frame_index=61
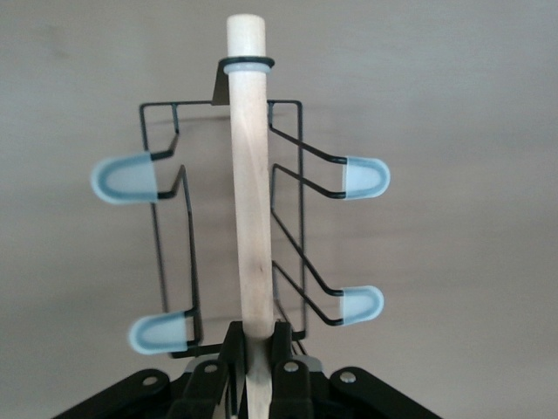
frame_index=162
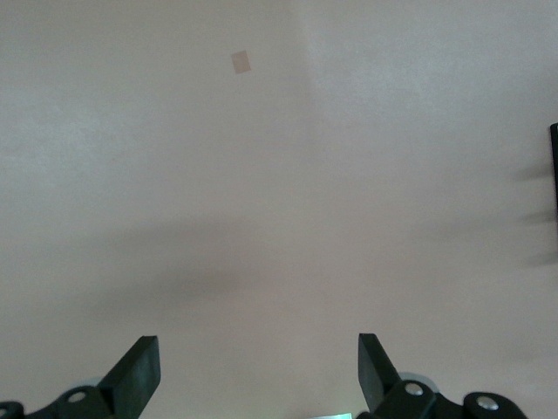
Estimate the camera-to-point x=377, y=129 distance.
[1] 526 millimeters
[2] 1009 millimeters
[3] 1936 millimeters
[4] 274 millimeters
[1]

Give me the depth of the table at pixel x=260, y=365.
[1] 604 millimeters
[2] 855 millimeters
[1]

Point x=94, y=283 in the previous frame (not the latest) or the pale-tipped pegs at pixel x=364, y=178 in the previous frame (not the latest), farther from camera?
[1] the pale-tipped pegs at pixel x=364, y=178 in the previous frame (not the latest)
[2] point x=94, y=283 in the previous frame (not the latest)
[2]

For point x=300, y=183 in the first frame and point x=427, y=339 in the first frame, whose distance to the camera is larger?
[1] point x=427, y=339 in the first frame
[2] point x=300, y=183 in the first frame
[1]

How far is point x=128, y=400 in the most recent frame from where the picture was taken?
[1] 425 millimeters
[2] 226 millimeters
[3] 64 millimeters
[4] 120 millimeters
[4]

